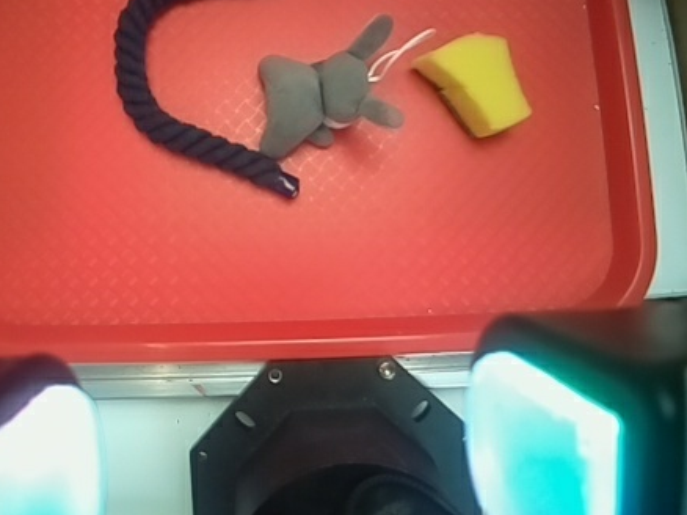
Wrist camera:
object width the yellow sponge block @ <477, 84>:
1.5 in.
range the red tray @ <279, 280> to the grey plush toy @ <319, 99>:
4.0 in.
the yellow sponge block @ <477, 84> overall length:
2.2 in.
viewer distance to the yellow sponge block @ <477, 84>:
10.9 in.
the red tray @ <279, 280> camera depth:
11.5 in.
